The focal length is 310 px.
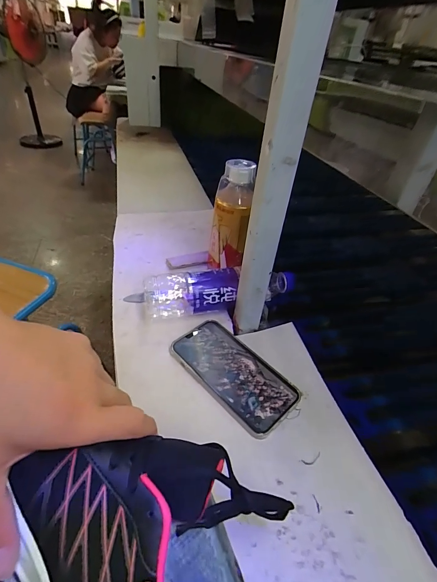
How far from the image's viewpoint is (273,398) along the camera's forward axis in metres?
0.36

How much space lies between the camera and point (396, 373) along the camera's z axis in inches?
20.75

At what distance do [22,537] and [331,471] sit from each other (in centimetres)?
26.9

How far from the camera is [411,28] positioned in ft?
4.98

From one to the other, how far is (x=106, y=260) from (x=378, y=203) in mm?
1394

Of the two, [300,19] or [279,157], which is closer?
[300,19]

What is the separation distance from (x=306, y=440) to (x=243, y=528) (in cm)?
11.0

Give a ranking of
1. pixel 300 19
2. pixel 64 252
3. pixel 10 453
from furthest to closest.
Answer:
pixel 64 252 → pixel 300 19 → pixel 10 453

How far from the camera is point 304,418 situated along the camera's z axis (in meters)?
0.36

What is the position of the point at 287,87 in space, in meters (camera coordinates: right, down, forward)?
(0.061, -0.179, 0.274)

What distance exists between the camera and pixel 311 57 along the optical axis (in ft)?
0.85

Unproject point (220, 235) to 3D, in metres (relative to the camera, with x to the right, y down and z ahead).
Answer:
(0.004, -0.086, 0.490)

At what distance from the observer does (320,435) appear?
34.5cm

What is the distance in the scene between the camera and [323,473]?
31.6cm

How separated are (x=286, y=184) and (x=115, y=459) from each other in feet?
0.93

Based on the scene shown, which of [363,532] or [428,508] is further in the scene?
[428,508]

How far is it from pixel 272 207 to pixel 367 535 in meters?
0.32

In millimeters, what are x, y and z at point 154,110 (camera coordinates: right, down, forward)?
(-317, -897, 1555)

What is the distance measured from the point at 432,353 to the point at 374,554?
0.41 metres

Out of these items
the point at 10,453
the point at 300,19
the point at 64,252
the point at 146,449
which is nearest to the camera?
the point at 10,453

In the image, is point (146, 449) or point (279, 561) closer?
point (146, 449)

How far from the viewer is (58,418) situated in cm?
18.9

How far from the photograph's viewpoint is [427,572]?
0.26 meters
